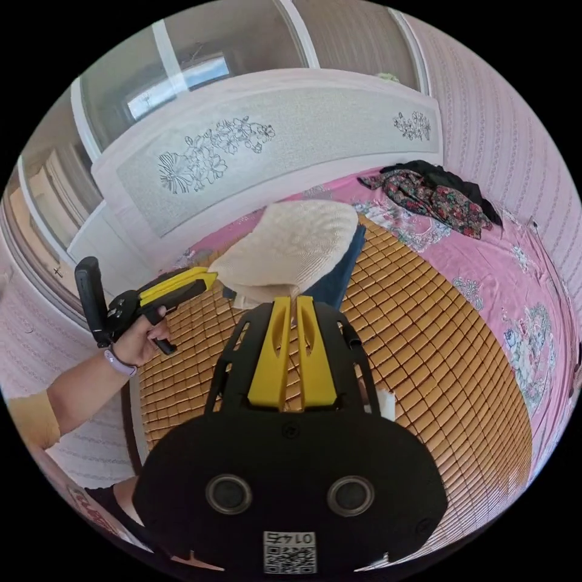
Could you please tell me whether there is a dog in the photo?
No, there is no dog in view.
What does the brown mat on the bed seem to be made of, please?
It seems to be made of small bamboo or wooden tiles.
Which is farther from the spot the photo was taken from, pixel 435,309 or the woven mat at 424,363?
The more distant is pixel 435,309.
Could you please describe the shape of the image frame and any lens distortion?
Circular fisheye view with black corners
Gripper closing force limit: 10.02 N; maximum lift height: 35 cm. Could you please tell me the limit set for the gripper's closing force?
10.02 N
